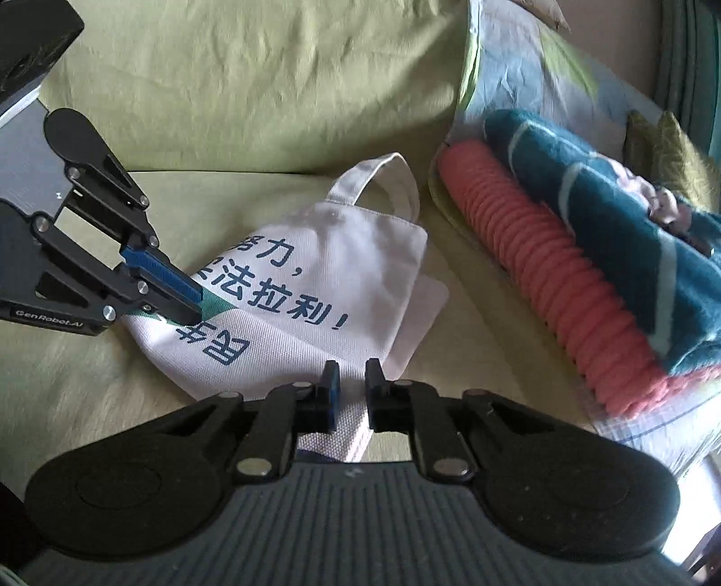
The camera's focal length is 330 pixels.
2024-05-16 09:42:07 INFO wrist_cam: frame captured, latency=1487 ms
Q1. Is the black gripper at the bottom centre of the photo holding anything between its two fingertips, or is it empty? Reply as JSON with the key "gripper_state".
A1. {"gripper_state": "empty"}

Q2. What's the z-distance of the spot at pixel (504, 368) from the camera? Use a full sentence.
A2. The spot at pixel (504, 368) appears at a camera distance of 25.5 centimeters.

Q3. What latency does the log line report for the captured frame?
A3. 1487 ms

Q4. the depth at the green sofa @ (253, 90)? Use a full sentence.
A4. By my estimate, the green sofa @ (253, 90) is 47.5 centimeters from the camera.

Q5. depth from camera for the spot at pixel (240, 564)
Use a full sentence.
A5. Measured from the camera, the spot at pixel (240, 564) is 3.4 centimeters away.

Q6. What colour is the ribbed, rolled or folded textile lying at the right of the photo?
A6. It is coral pink.

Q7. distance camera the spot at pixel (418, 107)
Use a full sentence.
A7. The camera depth at the spot at pixel (418, 107) is 51.0 centimeters.

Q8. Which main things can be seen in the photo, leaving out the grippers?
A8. A fabric item with a loop, a sofa, folded textiles, a curtain

